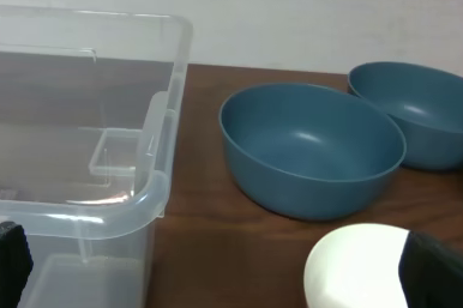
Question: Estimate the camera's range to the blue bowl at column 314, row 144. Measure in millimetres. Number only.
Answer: 427

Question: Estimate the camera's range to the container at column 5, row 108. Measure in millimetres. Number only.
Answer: 419

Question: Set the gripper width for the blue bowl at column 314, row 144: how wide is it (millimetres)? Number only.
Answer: 155

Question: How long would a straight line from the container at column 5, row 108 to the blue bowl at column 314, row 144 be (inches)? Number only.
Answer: 13.3

